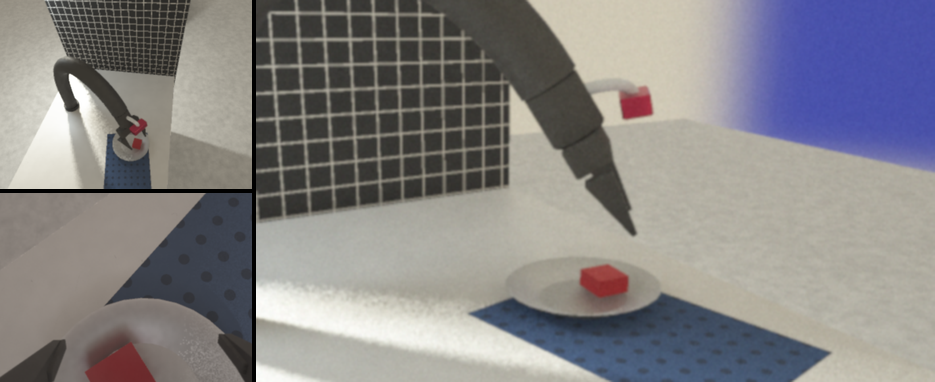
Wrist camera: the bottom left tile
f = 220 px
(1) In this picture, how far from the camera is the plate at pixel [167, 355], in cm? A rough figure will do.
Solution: approximately 21 cm
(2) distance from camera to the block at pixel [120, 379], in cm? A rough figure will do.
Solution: approximately 18 cm
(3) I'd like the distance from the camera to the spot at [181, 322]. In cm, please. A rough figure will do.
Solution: approximately 20 cm
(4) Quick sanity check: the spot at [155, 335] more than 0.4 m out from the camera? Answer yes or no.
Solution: no
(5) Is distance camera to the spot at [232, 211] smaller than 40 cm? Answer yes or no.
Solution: yes
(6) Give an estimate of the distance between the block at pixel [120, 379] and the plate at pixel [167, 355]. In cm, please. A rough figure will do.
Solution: approximately 5 cm
